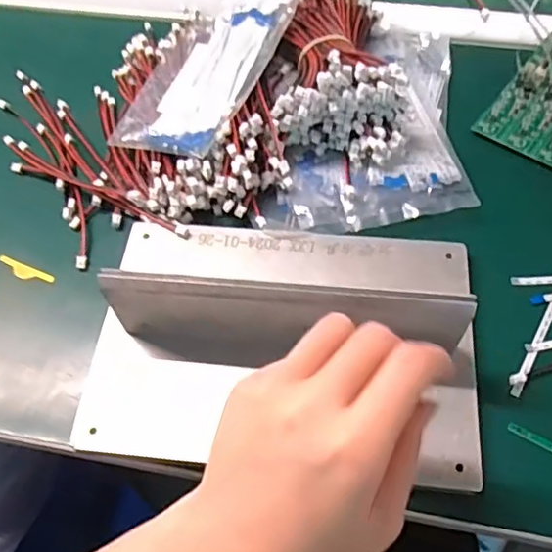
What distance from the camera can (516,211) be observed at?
0.354m

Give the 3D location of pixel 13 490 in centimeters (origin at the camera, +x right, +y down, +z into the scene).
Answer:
(-19.6, 16.1, 41.9)

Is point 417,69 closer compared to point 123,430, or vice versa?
point 123,430

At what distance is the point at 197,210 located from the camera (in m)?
0.364

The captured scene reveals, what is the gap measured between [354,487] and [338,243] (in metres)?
0.184

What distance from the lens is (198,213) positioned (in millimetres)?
365

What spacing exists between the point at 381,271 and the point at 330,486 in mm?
170

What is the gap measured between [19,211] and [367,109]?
0.232 metres

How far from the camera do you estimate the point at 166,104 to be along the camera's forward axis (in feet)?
1.246

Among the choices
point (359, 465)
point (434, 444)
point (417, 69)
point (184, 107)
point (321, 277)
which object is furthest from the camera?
point (417, 69)

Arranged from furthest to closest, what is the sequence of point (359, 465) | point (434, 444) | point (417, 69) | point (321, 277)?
point (417, 69) → point (321, 277) → point (434, 444) → point (359, 465)

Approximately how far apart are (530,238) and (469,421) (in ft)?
0.422

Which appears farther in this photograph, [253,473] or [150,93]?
[150,93]

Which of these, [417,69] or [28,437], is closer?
[28,437]

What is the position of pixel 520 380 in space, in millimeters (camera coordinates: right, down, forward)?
(128, 55, 297)

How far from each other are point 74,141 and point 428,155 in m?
0.241

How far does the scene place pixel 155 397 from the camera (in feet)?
1.049

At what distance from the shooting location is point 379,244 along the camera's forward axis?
1.103 feet

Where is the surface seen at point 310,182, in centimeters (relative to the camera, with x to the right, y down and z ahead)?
(2.2, -5.9, 36.3)

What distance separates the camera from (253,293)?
0.870 feet

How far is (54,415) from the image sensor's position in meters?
0.301

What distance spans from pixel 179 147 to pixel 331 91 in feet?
0.319

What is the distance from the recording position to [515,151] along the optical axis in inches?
14.80
